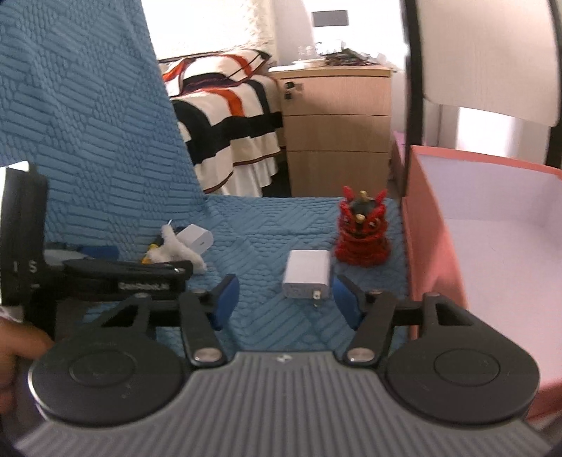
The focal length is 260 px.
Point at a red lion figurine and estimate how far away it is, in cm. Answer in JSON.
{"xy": [364, 245], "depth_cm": 31.5}
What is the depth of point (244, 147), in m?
0.781
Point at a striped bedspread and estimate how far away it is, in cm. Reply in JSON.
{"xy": [229, 127], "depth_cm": 72.0}
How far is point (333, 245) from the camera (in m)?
0.375
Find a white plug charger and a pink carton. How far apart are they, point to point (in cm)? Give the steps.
White plug charger: at (307, 272), depth ≈ 31.1 cm
Pink carton: at (483, 219), depth ≈ 35.3 cm
Difference across the image ≈ 32.2 cm
Depth difference = 35.3 - 31.1 = 4.2 cm
Total distance = √(difference across the image² + depth difference²) = √(32.2² + 4.2²) = 32.5 cm
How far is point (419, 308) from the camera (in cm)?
8.3
